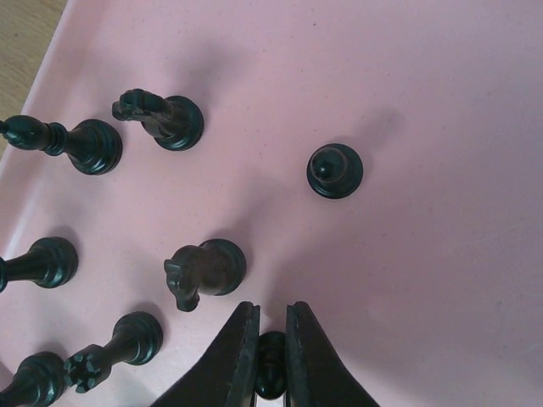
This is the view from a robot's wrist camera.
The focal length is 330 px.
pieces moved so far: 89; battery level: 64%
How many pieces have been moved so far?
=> So far, 89 pieces have been moved.
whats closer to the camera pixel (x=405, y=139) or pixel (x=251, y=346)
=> pixel (x=251, y=346)
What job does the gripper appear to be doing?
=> Picking up or placing chess pieces.
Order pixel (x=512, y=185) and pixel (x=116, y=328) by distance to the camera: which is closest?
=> pixel (x=512, y=185)
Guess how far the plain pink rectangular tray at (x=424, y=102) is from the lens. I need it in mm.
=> 91
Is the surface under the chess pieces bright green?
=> No, it's pale pink.
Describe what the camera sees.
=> Several dark chess pieces, including two knights, stand on a pale pink surface, mostly toward the left side. A gripper's two dark fingers reach in from the bottom, with a dark rounded piece between their tips. A bit of wood-coloured surface shows in the top left corner.
